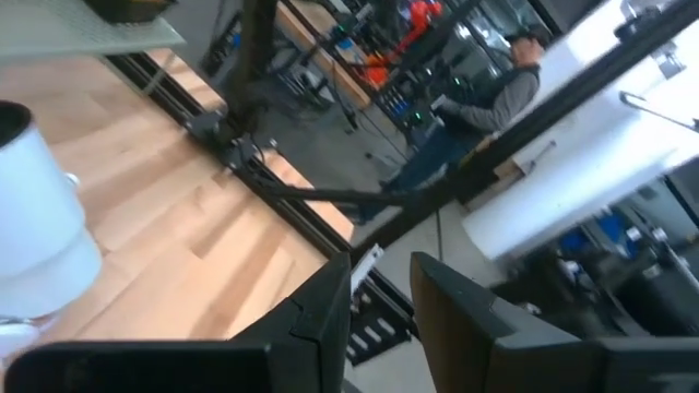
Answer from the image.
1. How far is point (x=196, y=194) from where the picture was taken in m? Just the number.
0.60
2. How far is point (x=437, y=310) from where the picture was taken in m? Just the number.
0.08
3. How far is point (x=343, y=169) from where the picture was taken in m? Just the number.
3.24
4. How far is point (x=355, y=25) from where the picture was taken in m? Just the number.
2.09
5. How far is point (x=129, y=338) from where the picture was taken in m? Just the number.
0.39
